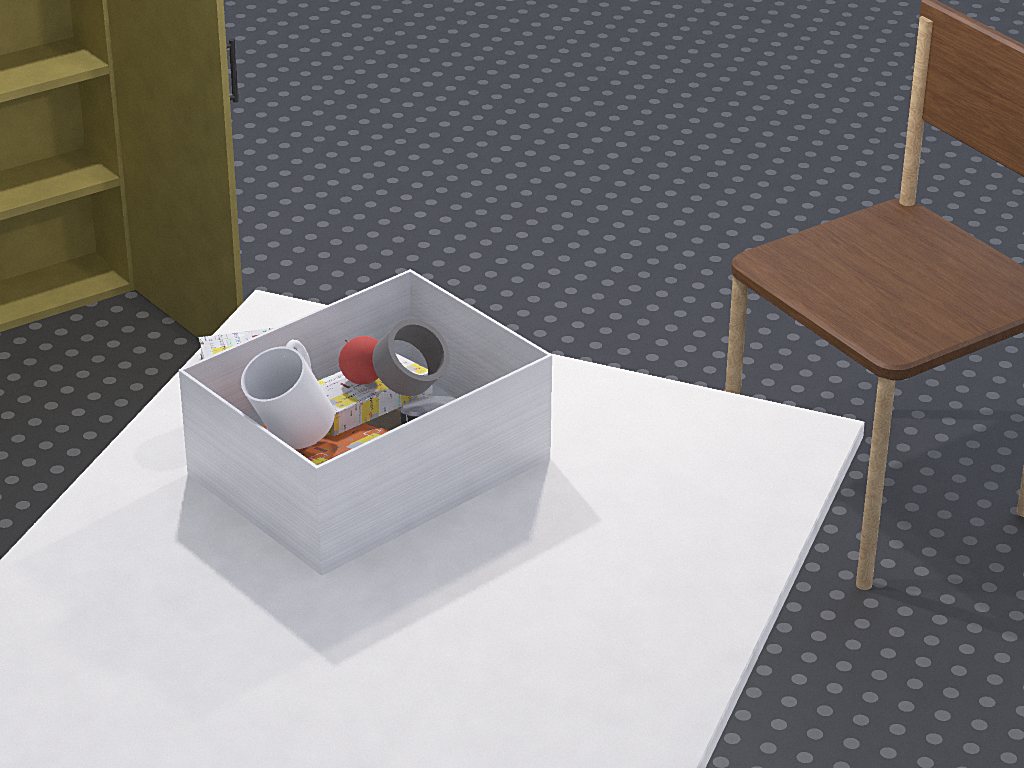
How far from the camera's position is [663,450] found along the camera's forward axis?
328.4 cm

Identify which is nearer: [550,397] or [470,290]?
[550,397]

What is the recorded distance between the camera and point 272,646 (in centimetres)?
292.4

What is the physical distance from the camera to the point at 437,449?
3094 millimetres

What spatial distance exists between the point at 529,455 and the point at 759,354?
152.4 centimetres

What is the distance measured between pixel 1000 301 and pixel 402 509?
133.2cm

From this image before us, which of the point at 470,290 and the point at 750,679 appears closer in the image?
the point at 750,679

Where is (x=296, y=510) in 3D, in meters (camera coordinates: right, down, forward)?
(-0.277, 0.163, 3.031)

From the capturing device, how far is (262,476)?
306.7 centimetres

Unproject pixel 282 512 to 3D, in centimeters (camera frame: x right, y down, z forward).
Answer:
(-29.8, 16.7, 306.2)

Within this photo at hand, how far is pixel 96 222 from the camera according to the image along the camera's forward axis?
4.906 meters

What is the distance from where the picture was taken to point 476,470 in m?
3.167

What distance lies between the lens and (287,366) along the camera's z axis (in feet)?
10.200

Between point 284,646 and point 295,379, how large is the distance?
1.281 feet

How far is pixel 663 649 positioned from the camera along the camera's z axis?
292.4 centimetres

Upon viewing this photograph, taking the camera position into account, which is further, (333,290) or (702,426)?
(333,290)

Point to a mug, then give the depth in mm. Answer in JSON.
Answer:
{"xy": [288, 395], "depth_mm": 3029}

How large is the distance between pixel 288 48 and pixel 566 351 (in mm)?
1536
